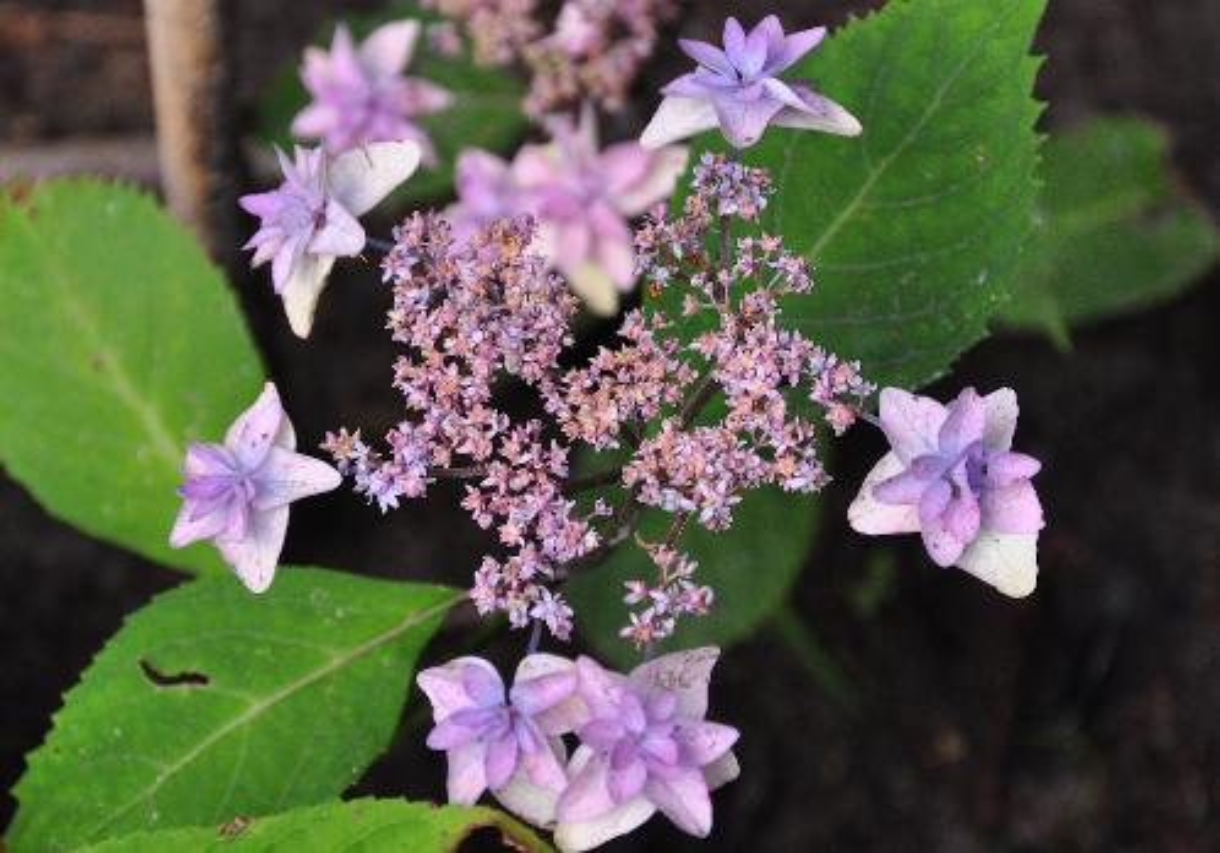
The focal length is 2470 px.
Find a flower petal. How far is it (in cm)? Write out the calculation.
Pixel: (371, 172)
Edges: (331, 194), (417, 148)
Size in pixels = √((417 - 331)² + (194 - 148)²) = 98 px
True size ≈ 1.8 cm
Distance = focal length × true size / size in pixels = 2470 × 1.8 / 98 = 45.4 cm
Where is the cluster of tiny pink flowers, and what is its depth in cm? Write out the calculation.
Pixel: (601, 398)
Edges: (331, 452), (851, 363)
Size in pixels = √((851 - 331)² + (452 - 363)²) = 528 px
True size ≈ 9.4 cm
Distance = focal length × true size / size in pixels = 2470 × 9.4 / 528 = 44.0 cm
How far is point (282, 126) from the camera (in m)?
0.67
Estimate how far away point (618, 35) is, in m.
0.60
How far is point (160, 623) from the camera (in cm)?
50.1
